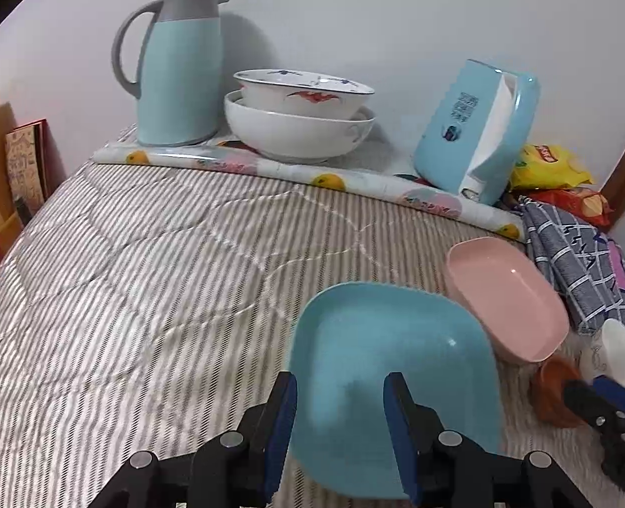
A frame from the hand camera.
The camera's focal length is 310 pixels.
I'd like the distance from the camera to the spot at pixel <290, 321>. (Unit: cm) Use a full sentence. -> In this image, the depth of the spot at pixel <290, 321> is roughly 22.6 centimetres.
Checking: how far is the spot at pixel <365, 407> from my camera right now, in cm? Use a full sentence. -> From the lens, the spot at pixel <365, 407> is about 17.6 centimetres away.
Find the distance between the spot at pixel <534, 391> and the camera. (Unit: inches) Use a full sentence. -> The spot at pixel <534, 391> sits 7.3 inches from the camera.
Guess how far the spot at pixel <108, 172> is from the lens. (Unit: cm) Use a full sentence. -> Relative to the camera, the spot at pixel <108, 172> sits at a depth of 33.3 centimetres.
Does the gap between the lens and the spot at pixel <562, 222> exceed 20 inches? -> No.
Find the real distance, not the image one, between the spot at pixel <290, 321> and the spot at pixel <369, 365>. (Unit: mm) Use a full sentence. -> The segment joining the spot at pixel <290, 321> and the spot at pixel <369, 365> has a length of 67 millimetres.
